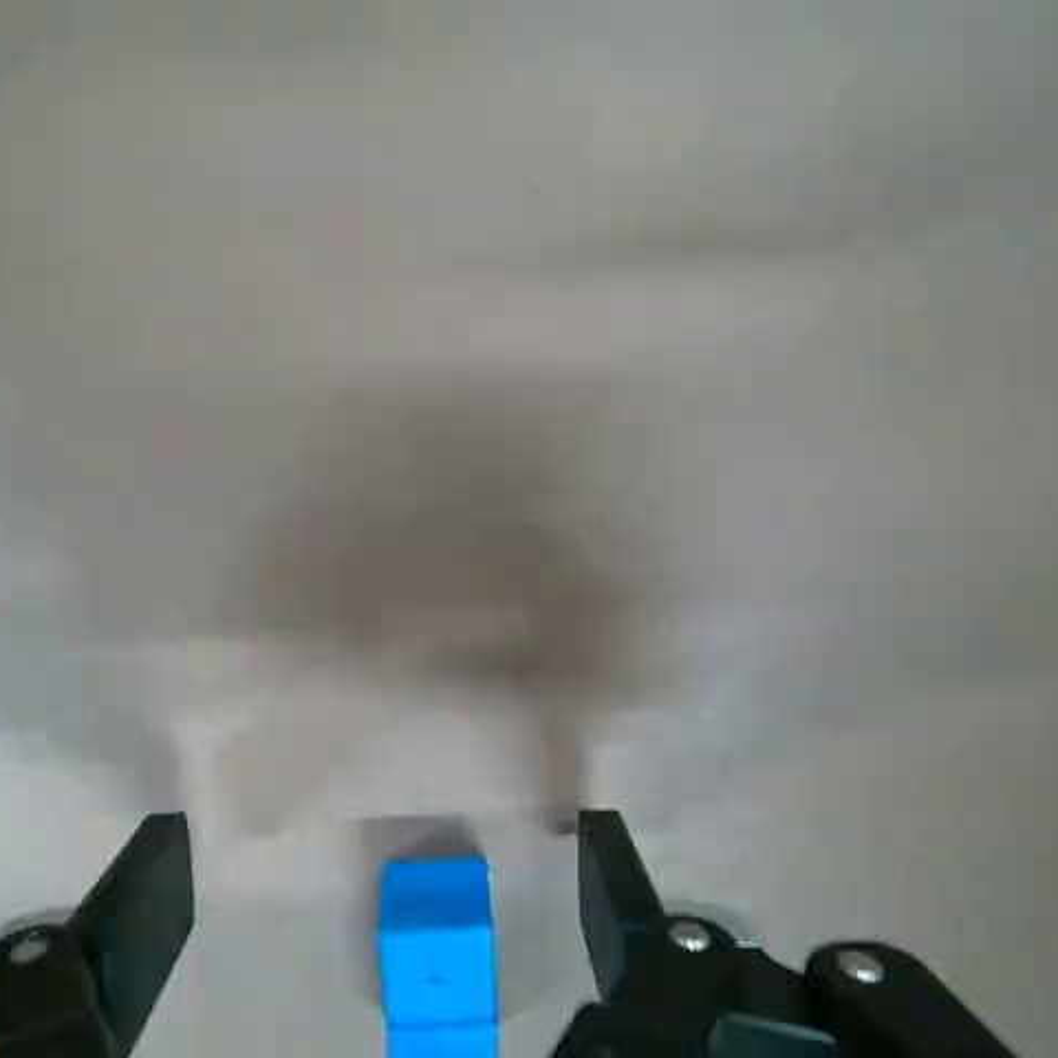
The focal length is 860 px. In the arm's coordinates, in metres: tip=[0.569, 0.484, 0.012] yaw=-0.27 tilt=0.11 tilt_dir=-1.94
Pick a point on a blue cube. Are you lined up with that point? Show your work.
Blue cube: pixel (439, 948)
Spot straight below the gripper: (392, 817)
Offset right in the picture ≈ 0.010 m
Offset up in the picture ≈ -0.012 m
Picture right, in the arm's axes = (cos(yaw), sin(yaw)) = (cos(-0.27), sin(-0.27)) = (0.964, -0.267)
Picture up, in the arm's axes = (-sin(yaw), cos(yaw)) = (0.267, 0.964)
Move = offset right · picture right + offset up · picture up = 0.010 · (0.964, -0.267) + (-0.012) · (0.267, 0.964) = (0.006, -0.014) m
Target = tip + move = (0.569, 0.484) + (0.006, -0.014) = (0.575, 0.470) m
Distance to move = √(0.006² + (-0.014)²) = 0.015 m
Lined up (within 0.02 m)? 0.015 < 0.02, so yes
